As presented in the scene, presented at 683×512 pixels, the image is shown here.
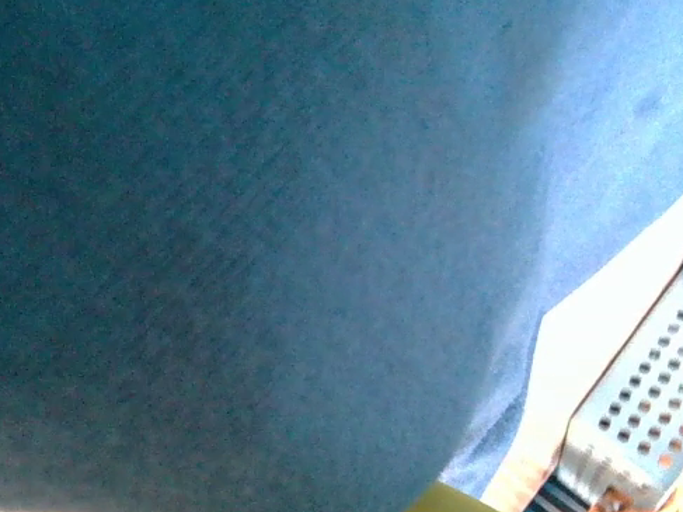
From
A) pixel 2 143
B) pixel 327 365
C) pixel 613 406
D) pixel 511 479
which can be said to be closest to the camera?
pixel 2 143

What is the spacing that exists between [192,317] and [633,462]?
0.446m

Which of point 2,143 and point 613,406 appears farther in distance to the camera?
point 613,406

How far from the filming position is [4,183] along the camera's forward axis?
0.166ft

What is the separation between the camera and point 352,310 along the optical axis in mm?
74

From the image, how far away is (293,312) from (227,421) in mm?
15

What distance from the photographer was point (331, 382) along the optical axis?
70 mm

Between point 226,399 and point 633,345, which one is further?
point 633,345

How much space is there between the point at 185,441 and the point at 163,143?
0.033m

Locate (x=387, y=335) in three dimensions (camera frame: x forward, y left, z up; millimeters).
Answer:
(78, -7, -12)

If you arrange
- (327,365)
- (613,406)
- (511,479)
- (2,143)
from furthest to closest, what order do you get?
1. (613,406)
2. (511,479)
3. (327,365)
4. (2,143)

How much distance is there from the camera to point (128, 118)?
0.054 m

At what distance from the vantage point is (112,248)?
0.055m

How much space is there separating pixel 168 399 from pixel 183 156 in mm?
27

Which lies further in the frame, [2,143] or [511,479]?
[511,479]

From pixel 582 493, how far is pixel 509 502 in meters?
0.116

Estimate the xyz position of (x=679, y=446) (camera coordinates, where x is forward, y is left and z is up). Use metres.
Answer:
(0.404, -0.254, -0.143)

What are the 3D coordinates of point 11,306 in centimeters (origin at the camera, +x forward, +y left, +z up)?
(5.2, 3.2, -0.5)

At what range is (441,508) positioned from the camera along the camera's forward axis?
0.229 feet

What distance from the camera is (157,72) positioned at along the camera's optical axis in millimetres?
55

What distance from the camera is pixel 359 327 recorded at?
0.244ft

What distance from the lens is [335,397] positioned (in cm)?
7.1

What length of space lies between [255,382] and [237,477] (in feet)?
0.039
